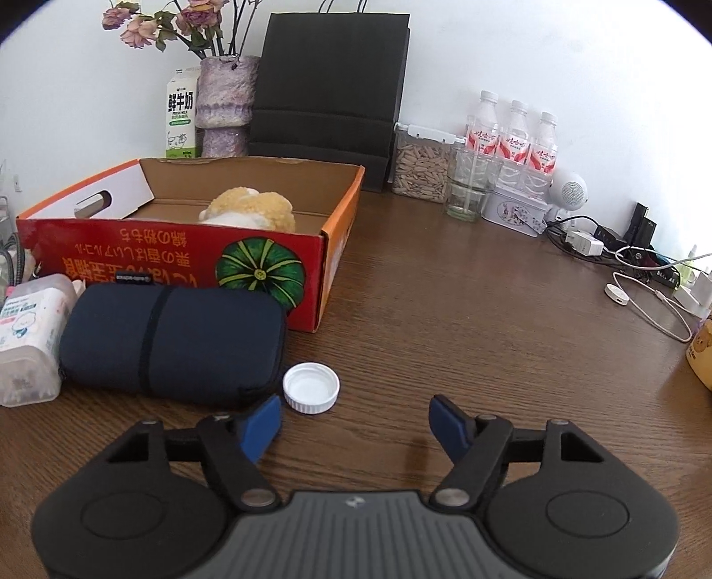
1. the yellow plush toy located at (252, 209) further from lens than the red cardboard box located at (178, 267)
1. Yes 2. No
1
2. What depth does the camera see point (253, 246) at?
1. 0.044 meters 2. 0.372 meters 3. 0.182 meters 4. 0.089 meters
3
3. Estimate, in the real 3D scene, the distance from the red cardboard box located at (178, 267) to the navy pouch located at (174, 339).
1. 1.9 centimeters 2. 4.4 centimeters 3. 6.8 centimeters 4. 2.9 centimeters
3
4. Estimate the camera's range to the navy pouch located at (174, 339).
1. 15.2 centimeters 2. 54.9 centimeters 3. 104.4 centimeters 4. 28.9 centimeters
1
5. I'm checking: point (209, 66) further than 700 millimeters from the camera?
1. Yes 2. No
2
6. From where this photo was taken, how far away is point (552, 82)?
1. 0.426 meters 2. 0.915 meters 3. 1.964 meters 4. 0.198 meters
1
